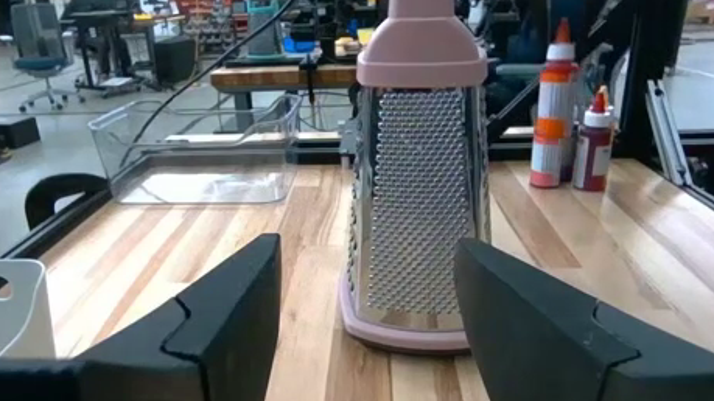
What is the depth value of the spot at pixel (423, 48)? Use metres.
0.304 m.

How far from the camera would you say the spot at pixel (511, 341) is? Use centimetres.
8.4 cm.

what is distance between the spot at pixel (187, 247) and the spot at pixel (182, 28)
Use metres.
4.103 m.

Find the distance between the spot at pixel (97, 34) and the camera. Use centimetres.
398.4 cm.

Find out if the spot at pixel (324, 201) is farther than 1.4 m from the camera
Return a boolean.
False

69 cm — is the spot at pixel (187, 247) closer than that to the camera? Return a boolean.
True

